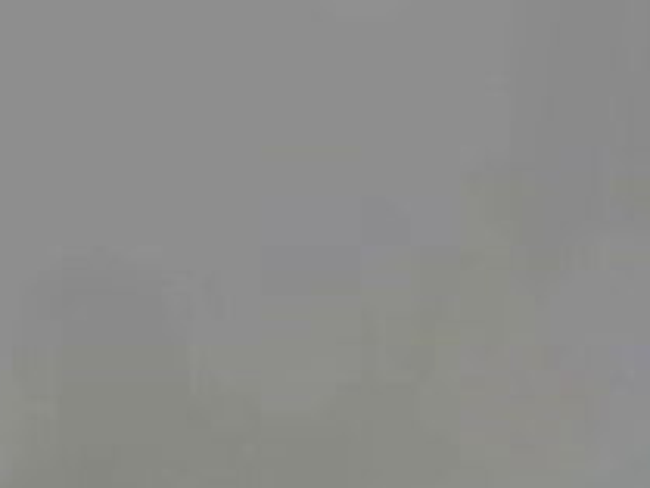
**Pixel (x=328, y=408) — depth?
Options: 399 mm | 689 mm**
689 mm

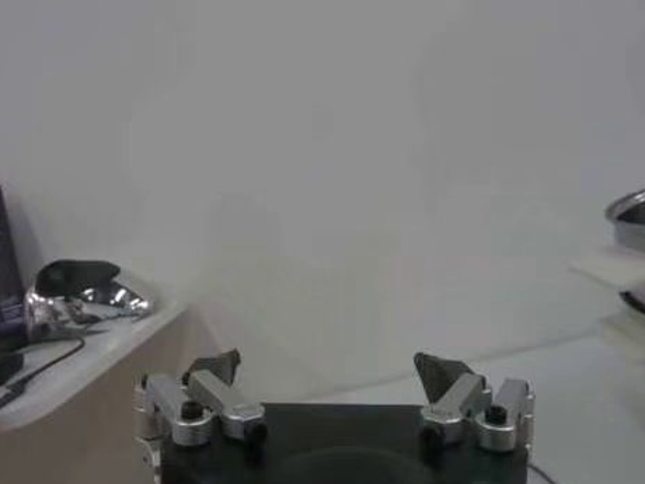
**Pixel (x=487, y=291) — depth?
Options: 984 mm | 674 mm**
674 mm

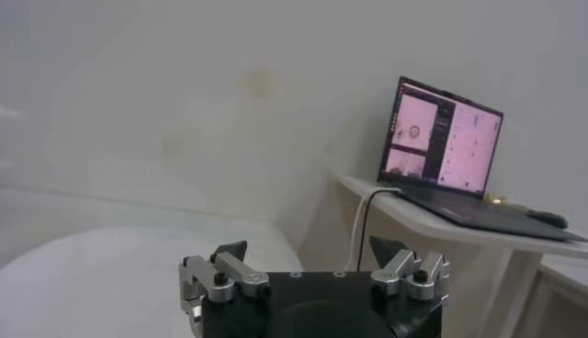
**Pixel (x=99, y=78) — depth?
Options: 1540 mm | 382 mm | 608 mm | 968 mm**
608 mm

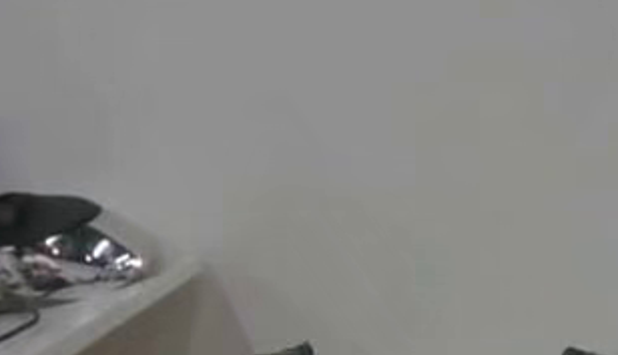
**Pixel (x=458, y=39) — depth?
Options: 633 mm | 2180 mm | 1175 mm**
633 mm

